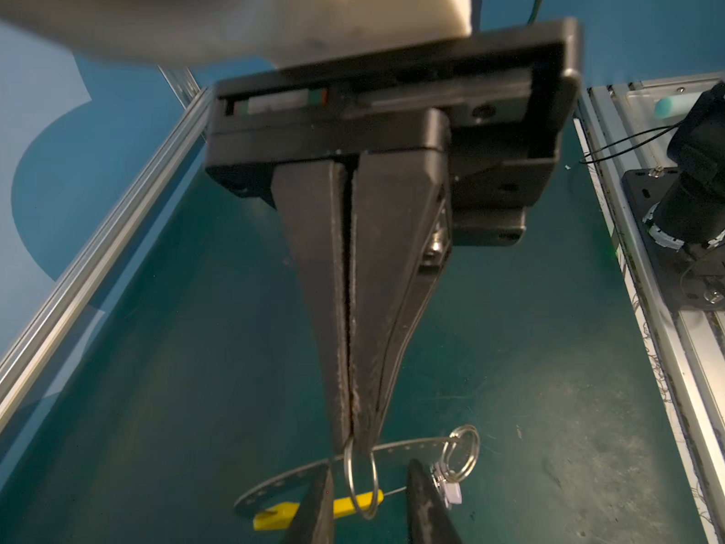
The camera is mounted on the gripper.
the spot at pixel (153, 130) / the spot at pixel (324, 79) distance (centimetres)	60.7
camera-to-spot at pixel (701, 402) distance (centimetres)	26.3
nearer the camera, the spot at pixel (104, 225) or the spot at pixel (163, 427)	spot at pixel (163, 427)
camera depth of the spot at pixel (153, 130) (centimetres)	54.9
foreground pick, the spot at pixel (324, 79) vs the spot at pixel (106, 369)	spot at pixel (324, 79)
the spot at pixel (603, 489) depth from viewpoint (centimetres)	24.3
